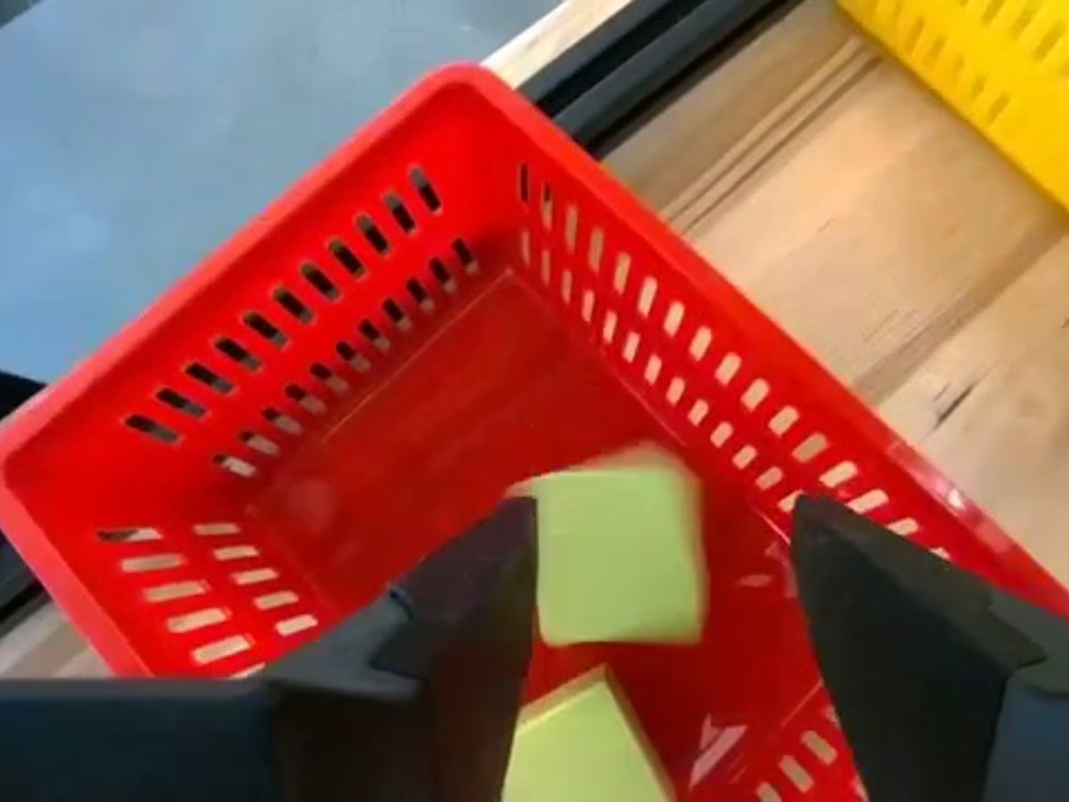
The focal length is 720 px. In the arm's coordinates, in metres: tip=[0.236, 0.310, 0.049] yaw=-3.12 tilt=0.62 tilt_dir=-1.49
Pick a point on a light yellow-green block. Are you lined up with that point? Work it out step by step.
Light yellow-green block: at (609, 555)
Spot straight below the gripper: (671, 542)
Gap right in the image ~ -0.010 m
Gap up in the image ~ -0.002 m
Image right, in the arm's axes = (cos(yaw), sin(yaw)) = (cos(-3.12), sin(-3.12)) = (-1.000, -0.022)
Image up, in the arm's axes = (-sin(yaw), cos(yaw)) = (0.022, -1.000)
Move = gap right * image right + gap up * image up = -0.010 * (-1.000, -0.022) + (-0.002) * (0.022, -1.000) = (0.010, 0.002) m
Goal = tip + move = (0.236, 0.310) + (0.010, 0.002) = (0.246, 0.312) m
Distance to move = sqrt(0.010**2 + 0.002**2) = 0.010 m
Lined up (within 0.02 m)? 0.010 < 0.02, so yes
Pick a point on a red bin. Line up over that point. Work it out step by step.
Red bin: at (226, 446)
Spot straight below the gripper: (671, 542)
Gap right in the image ~ -0.094 m
Gap up in the image ~ 0.022 m
Image right, in the arm's axes = (cos(yaw), sin(yaw)) = (cos(-3.12), sin(-3.12)) = (-1.000, -0.022)
Image up, in the arm's axes = (-sin(yaw), cos(yaw)) = (0.022, -1.000)
Move = gap right * image right + gap up * image up = -0.094 * (-1.000, -0.022) + 0.022 * (0.022, -1.000) = (0.094, -0.020) m
Goal = tip + move = (0.236, 0.310) + (0.094, -0.020) = (0.330, 0.290) m
Distance to move = sqrt(0.094**2 + (-0.020)**2) = 0.096 m
Already lined up (within 0.02 m)? 0.096 >= 0.02, so no
